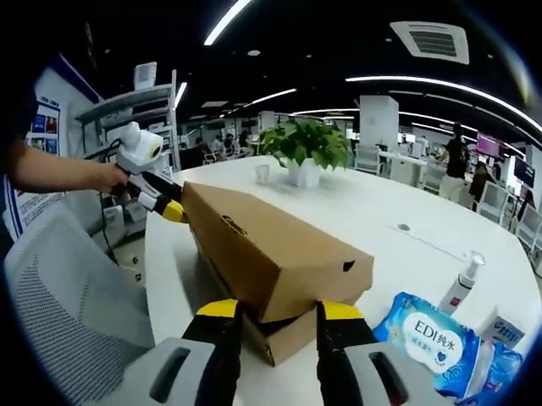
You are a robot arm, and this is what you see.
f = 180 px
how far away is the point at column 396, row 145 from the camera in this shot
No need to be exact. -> 173 in
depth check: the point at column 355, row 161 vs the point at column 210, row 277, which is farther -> the point at column 355, row 161
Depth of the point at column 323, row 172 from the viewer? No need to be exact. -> 41 in
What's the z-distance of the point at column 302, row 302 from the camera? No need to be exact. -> 4 in
